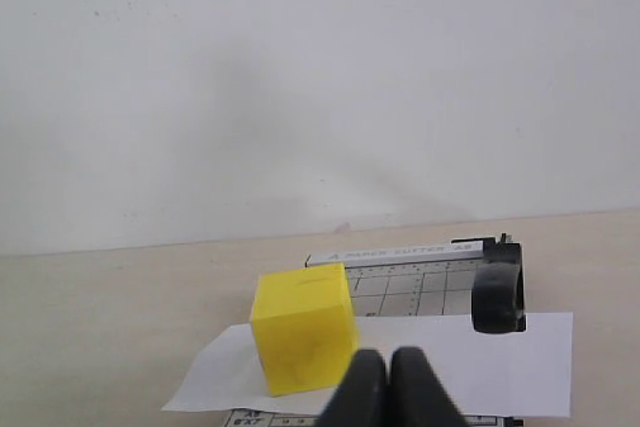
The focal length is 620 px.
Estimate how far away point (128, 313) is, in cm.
64.3
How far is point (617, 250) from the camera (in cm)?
58.6
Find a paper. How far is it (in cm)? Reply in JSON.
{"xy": [503, 375], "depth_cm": 39.1}
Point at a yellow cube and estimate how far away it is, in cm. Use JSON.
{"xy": [304, 322], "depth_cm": 39.2}
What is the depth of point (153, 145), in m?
0.73
